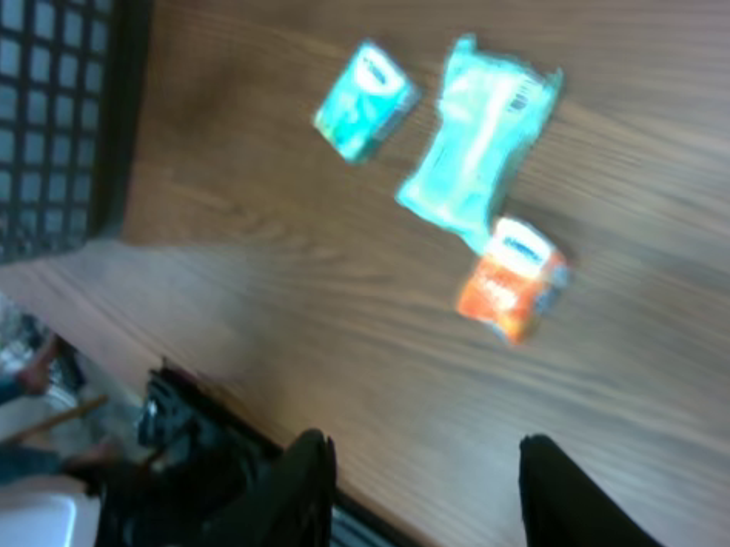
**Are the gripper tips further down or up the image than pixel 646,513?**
Up

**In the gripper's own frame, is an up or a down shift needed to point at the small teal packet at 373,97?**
Up

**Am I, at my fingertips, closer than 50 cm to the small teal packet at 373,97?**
Yes

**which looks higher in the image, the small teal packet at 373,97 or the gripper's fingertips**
The small teal packet at 373,97

